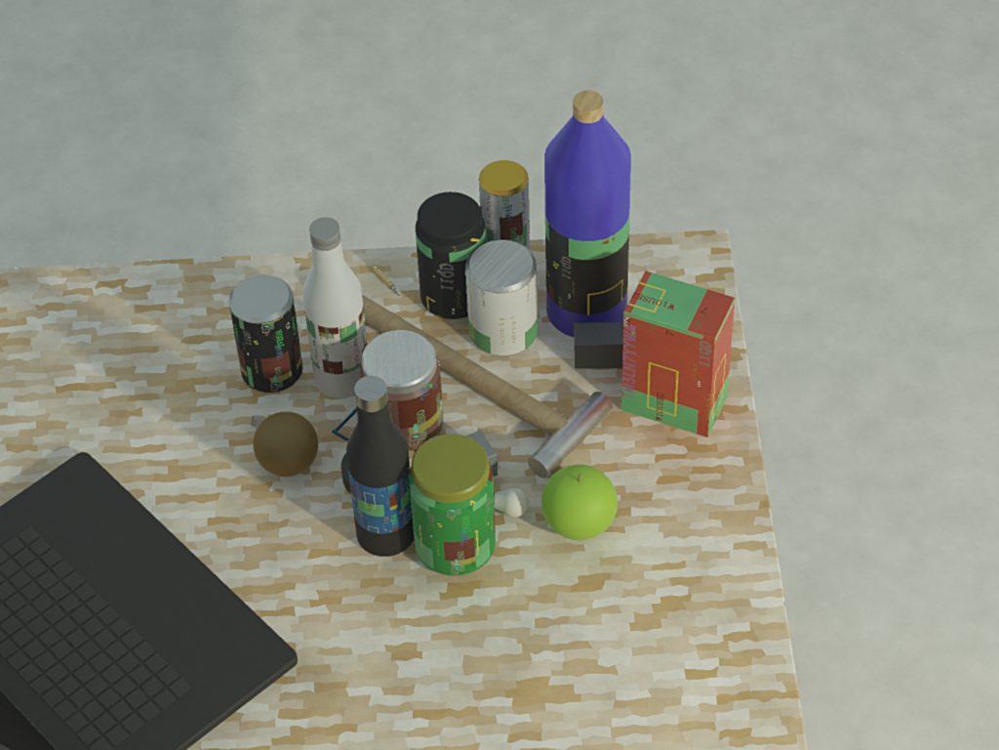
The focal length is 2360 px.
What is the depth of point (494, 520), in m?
2.327
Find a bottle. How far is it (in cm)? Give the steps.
Location: (333, 313)
Opposite edges: (304, 311), (361, 304)
Apparent size = sqrt((361 - 304)**2 + (311 - 304)**2) = 57 px
True size ~ 5.9 cm
Depth = focal length * true size / apparent size = 2360 * 5.9 / 57 = 244.3 cm
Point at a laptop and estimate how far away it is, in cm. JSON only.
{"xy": [116, 624], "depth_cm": 230.5}
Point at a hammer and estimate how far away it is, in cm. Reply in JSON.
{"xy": [507, 395], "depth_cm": 246.0}
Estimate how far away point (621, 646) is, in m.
2.289
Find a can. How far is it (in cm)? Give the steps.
Location: (505, 201)
Opposite edges: (504, 160), (504, 239)
Apparent size = 239 - 160 = 79 px
True size ~ 8.6 cm
Depth = focal length * true size / apparent size = 2360 * 8.6 / 79 = 256.9 cm
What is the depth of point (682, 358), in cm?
236.9
